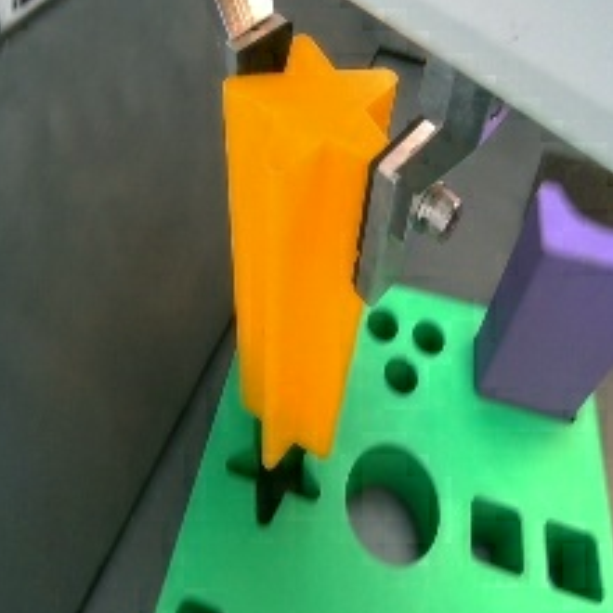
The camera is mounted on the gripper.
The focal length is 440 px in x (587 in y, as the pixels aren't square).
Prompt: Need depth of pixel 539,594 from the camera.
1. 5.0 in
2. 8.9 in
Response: 2

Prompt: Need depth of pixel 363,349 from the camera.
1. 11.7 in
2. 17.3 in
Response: 1

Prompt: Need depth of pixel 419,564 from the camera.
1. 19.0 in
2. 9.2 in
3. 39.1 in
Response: 2

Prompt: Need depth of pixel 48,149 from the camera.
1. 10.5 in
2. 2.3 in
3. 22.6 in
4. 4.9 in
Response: 1

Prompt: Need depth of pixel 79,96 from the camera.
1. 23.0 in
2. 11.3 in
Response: 2

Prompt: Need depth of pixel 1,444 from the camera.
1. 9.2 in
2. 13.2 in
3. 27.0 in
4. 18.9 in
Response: 1

